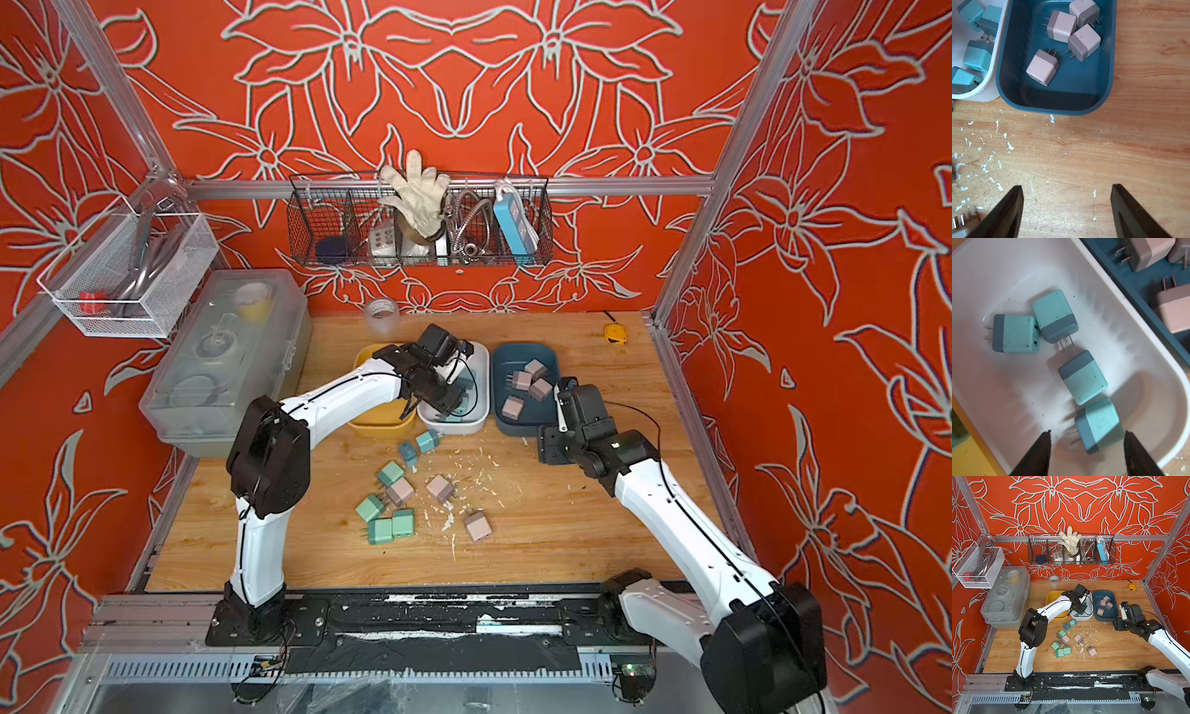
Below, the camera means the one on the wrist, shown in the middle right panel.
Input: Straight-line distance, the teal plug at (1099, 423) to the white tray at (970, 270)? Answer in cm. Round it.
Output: Approx. 20 centimetres
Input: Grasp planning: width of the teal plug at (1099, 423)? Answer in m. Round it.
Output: Approx. 0.05 metres
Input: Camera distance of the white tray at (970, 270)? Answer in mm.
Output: Approx. 141 millimetres
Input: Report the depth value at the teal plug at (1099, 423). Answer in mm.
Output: Approx. 151 millimetres
